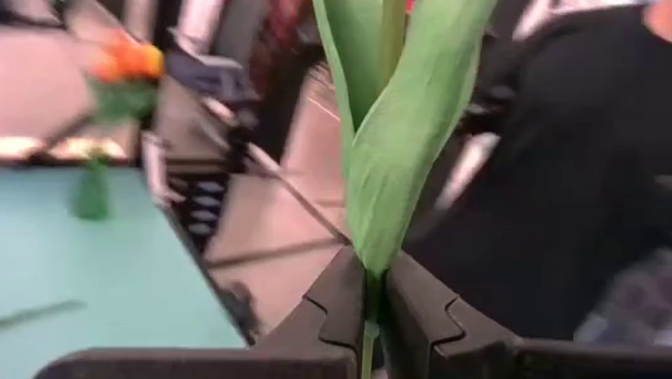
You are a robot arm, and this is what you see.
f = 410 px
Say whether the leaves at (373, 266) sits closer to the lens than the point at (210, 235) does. Yes.
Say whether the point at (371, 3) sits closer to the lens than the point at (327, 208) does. Yes.
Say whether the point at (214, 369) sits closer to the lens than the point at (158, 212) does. Yes.
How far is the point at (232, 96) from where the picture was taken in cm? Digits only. 272.4
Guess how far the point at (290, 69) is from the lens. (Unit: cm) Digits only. 289.6
